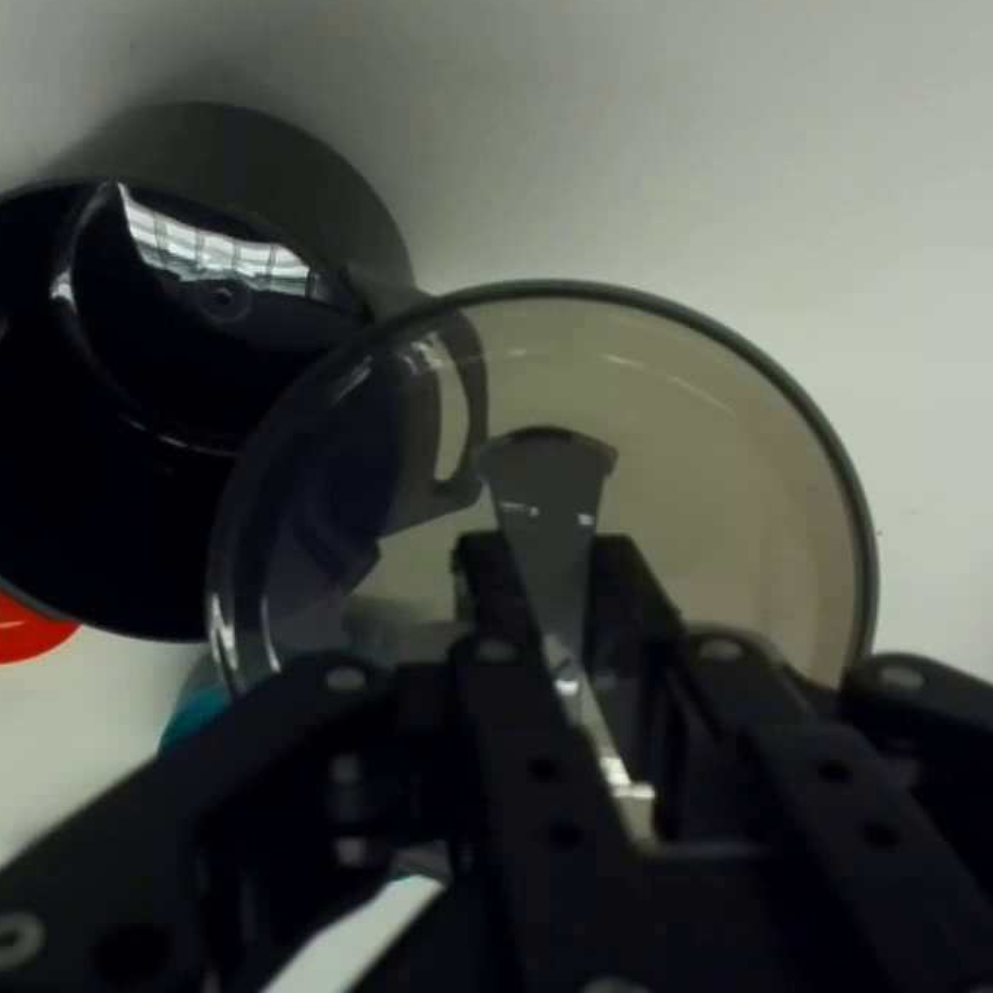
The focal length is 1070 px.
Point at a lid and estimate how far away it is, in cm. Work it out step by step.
Pixel: (550, 397)
Endpoints: (229, 488), (856, 480)
Size in the image = sqrt((856 - 229)^2 + (488 - 480)^2) = 627 px
True size: about 10.4 cm
Depth = focal length * true size / size in the image = 1070 * 10.4 / 627 = 17.7 cm
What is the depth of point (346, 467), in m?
0.182
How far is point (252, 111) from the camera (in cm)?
26.2
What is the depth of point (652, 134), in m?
0.270
